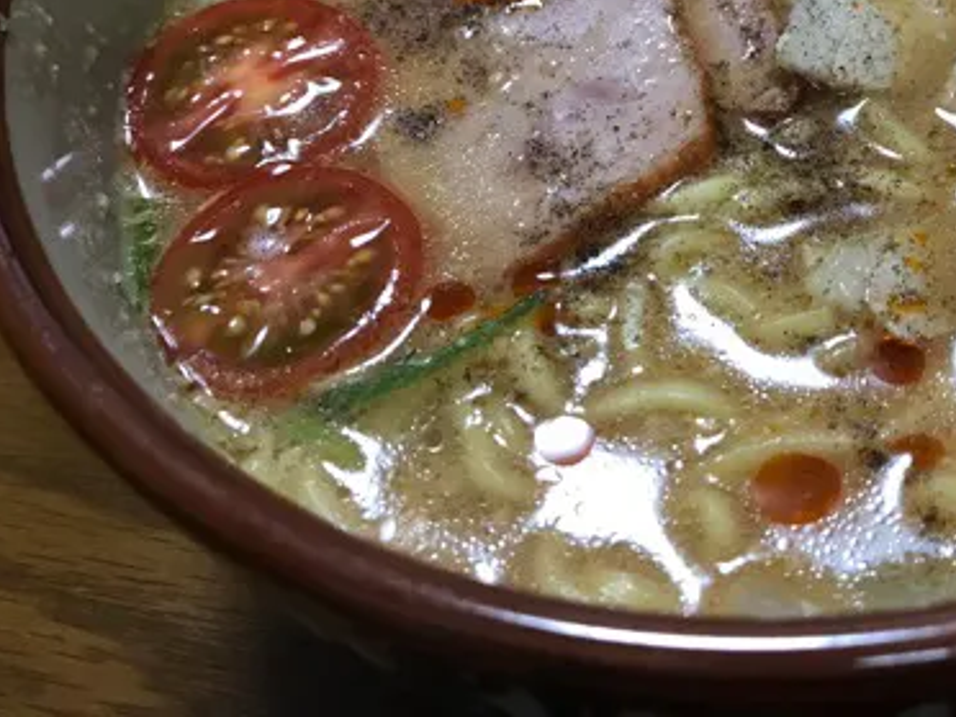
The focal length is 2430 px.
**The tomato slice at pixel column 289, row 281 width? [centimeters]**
3 cm.

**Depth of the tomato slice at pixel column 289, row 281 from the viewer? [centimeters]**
27 cm.

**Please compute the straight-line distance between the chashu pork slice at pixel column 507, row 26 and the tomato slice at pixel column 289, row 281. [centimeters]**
5 cm.

